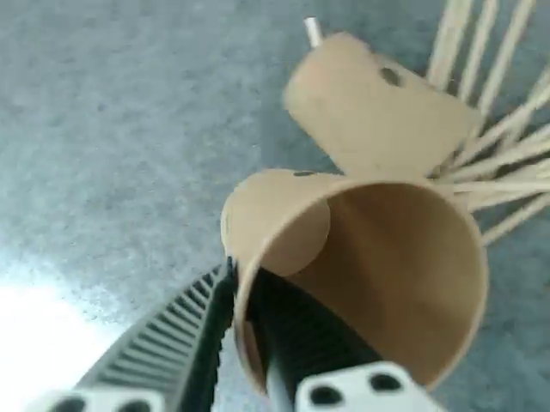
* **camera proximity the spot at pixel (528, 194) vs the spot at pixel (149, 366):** The spot at pixel (149, 366)
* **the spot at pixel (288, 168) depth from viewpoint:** 10 inches
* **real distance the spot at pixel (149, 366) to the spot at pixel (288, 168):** 7 inches
